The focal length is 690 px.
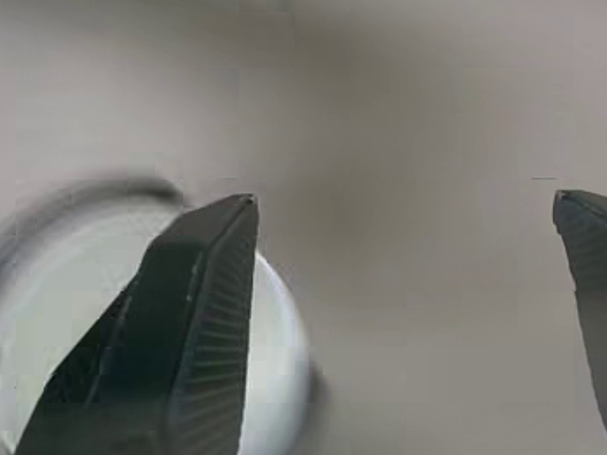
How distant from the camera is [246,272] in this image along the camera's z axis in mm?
92

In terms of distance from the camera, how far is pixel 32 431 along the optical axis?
2.57 inches

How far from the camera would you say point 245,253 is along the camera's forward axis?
9.1 centimetres

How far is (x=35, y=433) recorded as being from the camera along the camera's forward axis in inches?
2.55

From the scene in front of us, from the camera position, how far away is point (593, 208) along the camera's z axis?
87 millimetres

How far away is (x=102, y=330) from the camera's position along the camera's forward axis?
0.071 m

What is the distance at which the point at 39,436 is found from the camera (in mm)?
64

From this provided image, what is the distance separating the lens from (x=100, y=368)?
0.219 feet

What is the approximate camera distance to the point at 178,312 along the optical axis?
7.0 cm
